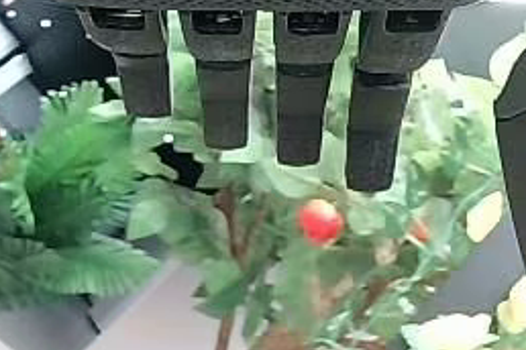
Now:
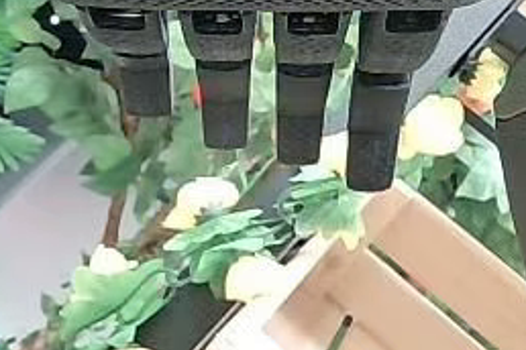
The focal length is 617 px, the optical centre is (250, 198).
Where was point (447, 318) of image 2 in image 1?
out of view
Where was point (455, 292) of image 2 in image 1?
out of view
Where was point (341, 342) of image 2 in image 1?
out of view
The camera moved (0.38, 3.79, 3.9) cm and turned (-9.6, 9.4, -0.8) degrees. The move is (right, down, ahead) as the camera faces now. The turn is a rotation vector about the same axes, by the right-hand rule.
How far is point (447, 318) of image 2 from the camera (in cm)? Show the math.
Same point in image 1: out of view, so can't triangulate
Depth: about 54.1 cm
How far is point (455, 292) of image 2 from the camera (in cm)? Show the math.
Same point in image 1: out of view, so can't triangulate
Depth: about 53.2 cm
